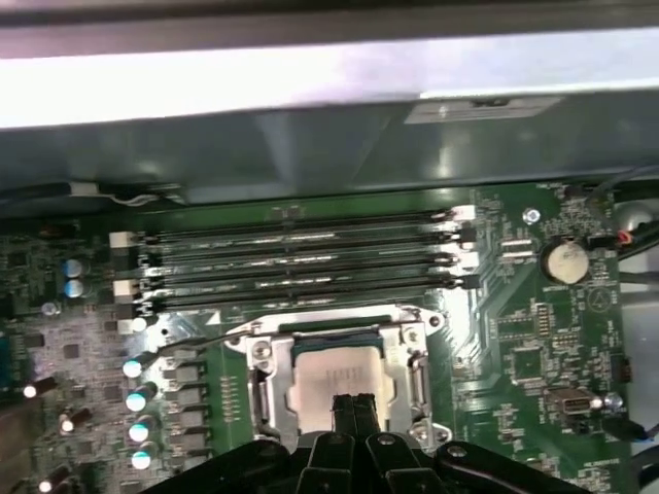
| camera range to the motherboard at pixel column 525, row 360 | 200mm. |
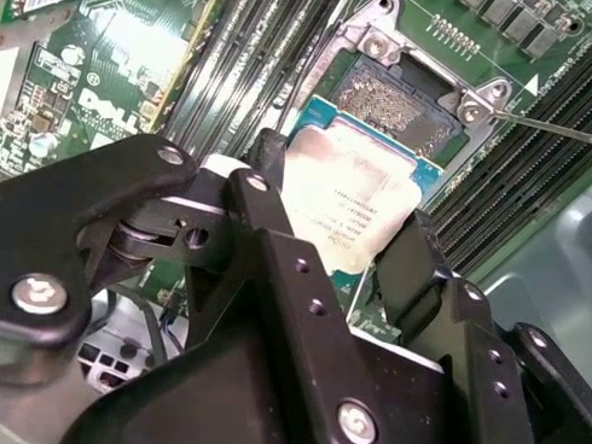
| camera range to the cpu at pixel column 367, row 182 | 146mm. |
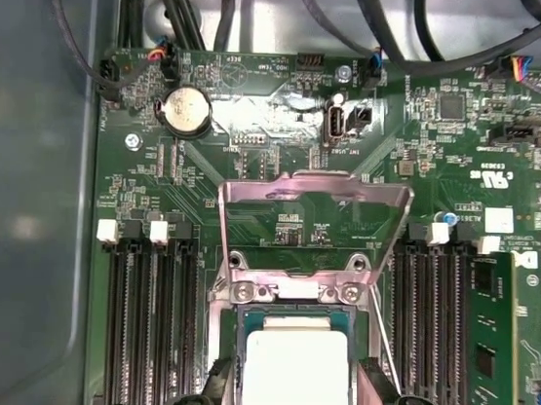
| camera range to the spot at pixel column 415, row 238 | 160mm. |
